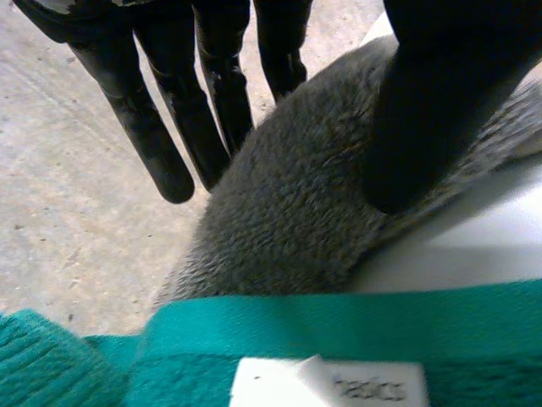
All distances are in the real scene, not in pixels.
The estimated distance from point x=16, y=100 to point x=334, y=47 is 22.0 in.
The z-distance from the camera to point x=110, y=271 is 16.5 in.
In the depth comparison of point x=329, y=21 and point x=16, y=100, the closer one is point x=16, y=100.
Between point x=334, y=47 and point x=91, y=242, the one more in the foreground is point x=91, y=242.
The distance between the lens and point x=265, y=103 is 22.7 in.
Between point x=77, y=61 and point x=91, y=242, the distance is 9.8 in.
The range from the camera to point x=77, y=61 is 17.8 in.
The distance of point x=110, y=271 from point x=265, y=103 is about 14.3 in.
